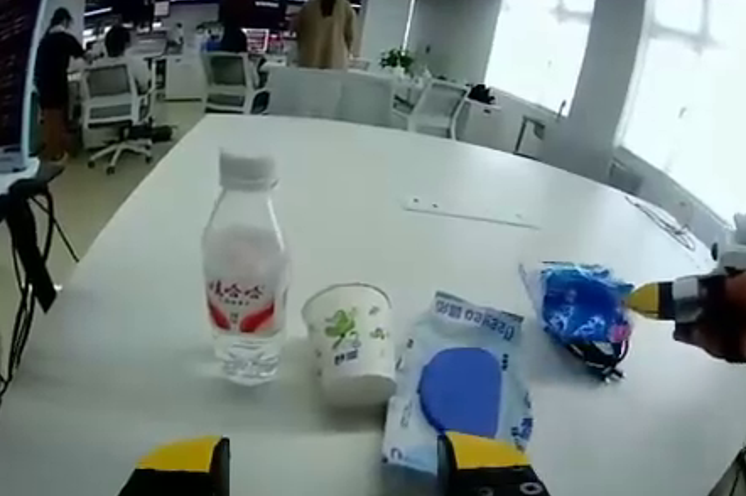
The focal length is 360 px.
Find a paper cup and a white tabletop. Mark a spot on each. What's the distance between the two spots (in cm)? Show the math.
Paper cup: at (350, 338), depth ≈ 24.3 cm
White tabletop: at (493, 245), depth ≈ 51.3 cm
Difference in the image plane ≈ 25.5 cm
Depth difference = 51.3 - 24.3 = 27.0 cm
Distance = √(difference in the image plane² + depth difference²) = √(25.5² + 27.0²) = 37.1 cm
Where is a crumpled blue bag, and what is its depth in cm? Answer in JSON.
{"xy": [578, 301], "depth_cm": 29.8}
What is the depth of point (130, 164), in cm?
245.8
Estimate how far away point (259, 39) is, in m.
2.616
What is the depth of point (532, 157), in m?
2.791
